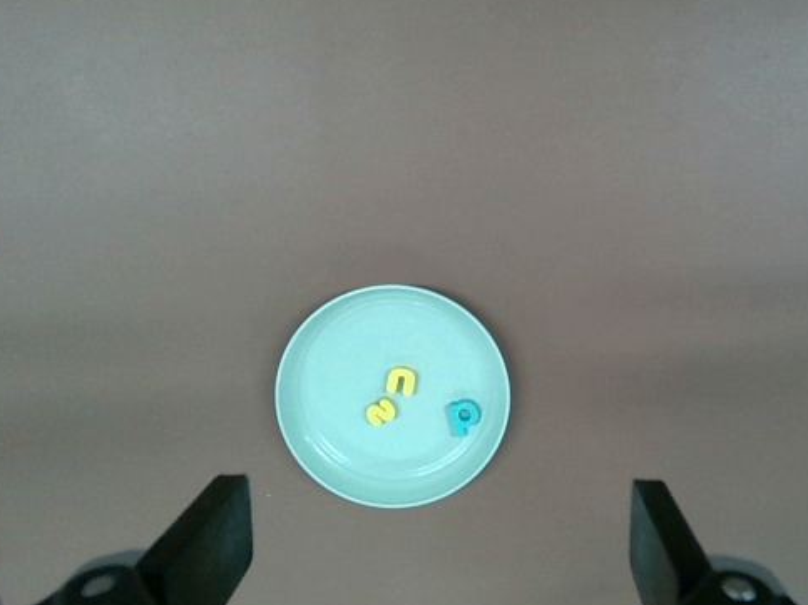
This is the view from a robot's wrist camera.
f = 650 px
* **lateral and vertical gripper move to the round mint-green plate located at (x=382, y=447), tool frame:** 8.0 cm left, 15.4 cm down
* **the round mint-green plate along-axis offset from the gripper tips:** 39.4 cm
